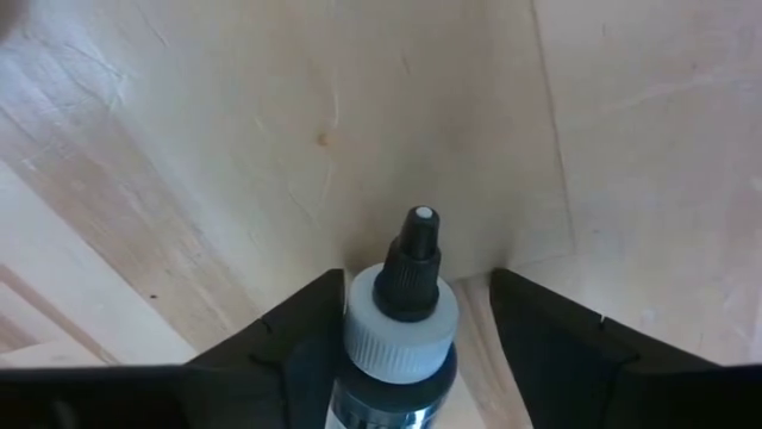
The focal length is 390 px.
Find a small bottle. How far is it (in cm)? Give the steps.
Position in the image: (398, 368)
Endpoints: (347, 312), (455, 330)
Apparent size = √((455 - 347)² + (330 - 312)²) = 109 px
Physical size ≈ 2.4 cm
Distance = focal length × physical size / apparent size = 390 × 2.4 / 109 = 8.6 cm
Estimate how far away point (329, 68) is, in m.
0.08
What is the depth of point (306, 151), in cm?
9.2
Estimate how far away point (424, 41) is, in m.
0.07
